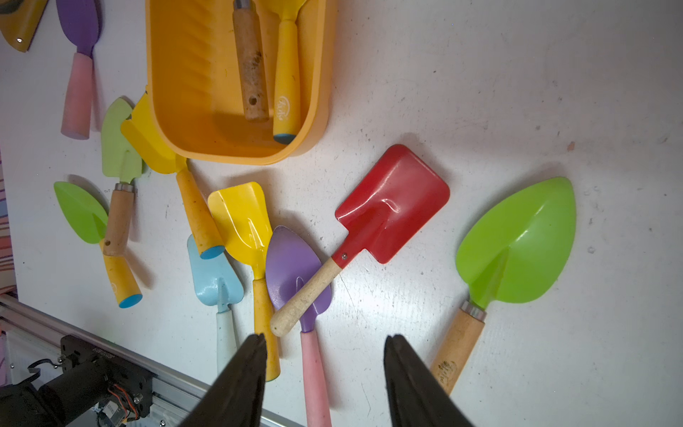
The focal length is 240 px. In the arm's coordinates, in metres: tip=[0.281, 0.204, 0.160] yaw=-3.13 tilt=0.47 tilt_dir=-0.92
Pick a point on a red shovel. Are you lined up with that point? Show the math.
Red shovel: at (402, 193)
Spot straight below the gripper: (375, 254)
Offset right in the picture ~ 0.023 m
Offset up in the picture ~ 0.056 m
Picture right, in the arm's axes = (cos(yaw), sin(yaw)) = (cos(-3.13), sin(-3.13)) = (-1.000, -0.012)
Picture up, in the arm's axes = (-sin(yaw), cos(yaw)) = (0.012, -1.000)
Move = offset right * picture right + offset up * picture up = 0.023 * (-1.000, -0.012) + 0.056 * (0.012, -1.000) = (-0.022, -0.056) m
Goal = tip + move = (0.281, 0.204) + (-0.022, -0.056) = (0.259, 0.148) m
Length of the move = sqrt((-0.022)**2 + (-0.056)**2) = 0.060 m
Lined up (within 0.02 m)? 0.060 >= 0.02, so no
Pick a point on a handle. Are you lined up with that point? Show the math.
Handle: at (285, 317)
Spot straight below the gripper: (375, 254)
Offset right in the picture ~ -0.083 m
Offset up in the picture ~ -0.058 m
Picture right, in the arm's axes = (cos(yaw), sin(yaw)) = (cos(-3.13), sin(-3.13)) = (-1.000, -0.012)
Picture up, in the arm's axes = (-sin(yaw), cos(yaw)) = (0.012, -1.000)
Move = offset right * picture right + offset up * picture up = -0.083 * (-1.000, -0.012) + (-0.058) * (0.012, -1.000) = (0.082, 0.059) m
Goal = tip + move = (0.281, 0.204) + (0.082, 0.059) = (0.363, 0.263) m
Length of the move = sqrt(0.082**2 + 0.059**2) = 0.101 m
Lined up (within 0.02 m)? 0.101 >= 0.02, so no
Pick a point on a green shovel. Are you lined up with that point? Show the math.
Green shovel: at (515, 248)
Spot straight below the gripper: (375, 254)
Offset right in the picture ~ 0.116 m
Offset up in the picture ~ 0.015 m
Picture right, in the arm's axes = (cos(yaw), sin(yaw)) = (cos(-3.13), sin(-3.13)) = (-1.000, -0.012)
Picture up, in the arm's axes = (-sin(yaw), cos(yaw)) = (0.012, -1.000)
Move = offset right * picture right + offset up * picture up = 0.116 * (-1.000, -0.012) + 0.015 * (0.012, -1.000) = (-0.116, -0.016) m
Goal = tip + move = (0.281, 0.204) + (-0.116, -0.016) = (0.165, 0.188) m
Length of the move = sqrt((-0.116)**2 + (-0.016)**2) = 0.117 m
Lined up (within 0.02 m)? 0.117 >= 0.02, so no
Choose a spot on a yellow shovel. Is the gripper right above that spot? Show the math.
Yellow shovel: at (138, 129)
Spot straight below the gripper: (375, 254)
Offset right in the picture ~ -0.294 m
Offset up in the picture ~ 0.126 m
Picture right, in the arm's axes = (cos(yaw), sin(yaw)) = (cos(-3.13), sin(-3.13)) = (-1.000, -0.012)
Picture up, in the arm's axes = (-sin(yaw), cos(yaw)) = (0.012, -1.000)
Move = offset right * picture right + offset up * picture up = -0.294 * (-1.000, -0.012) + 0.126 * (0.012, -1.000) = (0.296, -0.122) m
Goal = tip + move = (0.281, 0.204) + (0.296, -0.122) = (0.577, 0.082) m
Length of the move = sqrt(0.296**2 + (-0.122)**2) = 0.320 m
Lined up (within 0.02 m)? 0.320 >= 0.02, so no
